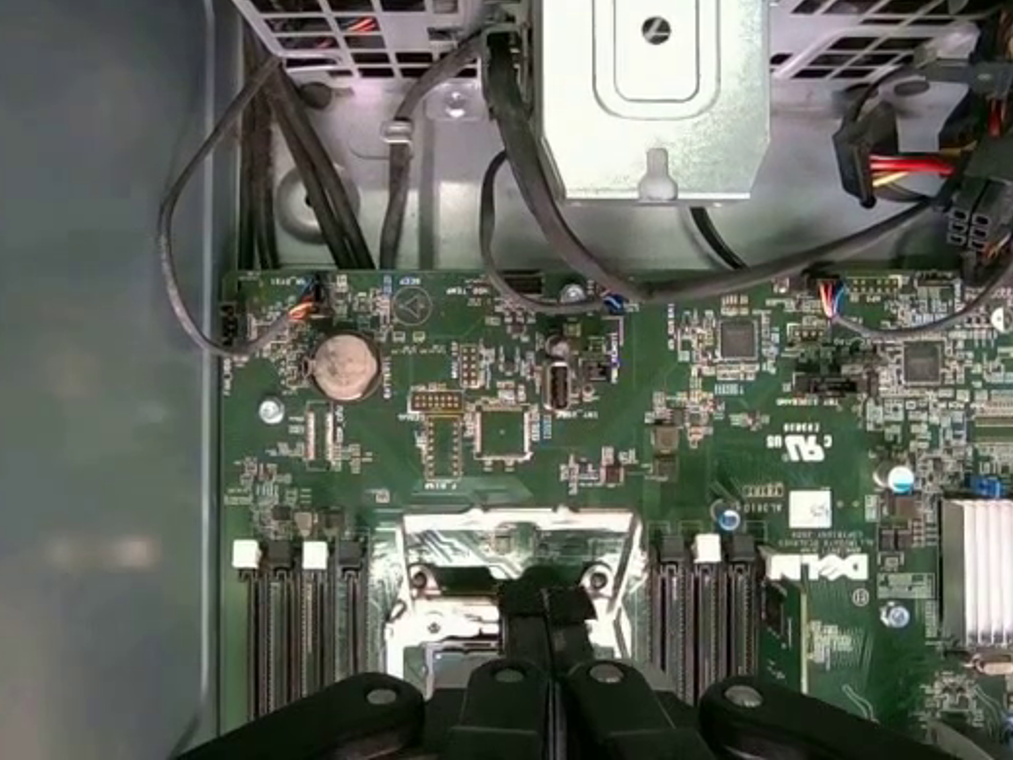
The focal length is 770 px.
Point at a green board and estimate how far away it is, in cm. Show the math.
Pixel: (710, 410)
Endpoints: (223, 496), (938, 516)
Apparent size = √((938 - 223)² + (516 - 496)²) = 715 px
Actual size ≈ 22.5 cm
Distance from the camera = focal length × actual size / apparent size = 770 × 22.5 / 715 = 24.2 cm
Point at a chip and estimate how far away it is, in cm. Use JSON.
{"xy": [739, 336], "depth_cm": 24.1}
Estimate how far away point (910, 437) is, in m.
0.240
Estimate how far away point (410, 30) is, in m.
0.209
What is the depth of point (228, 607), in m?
0.238
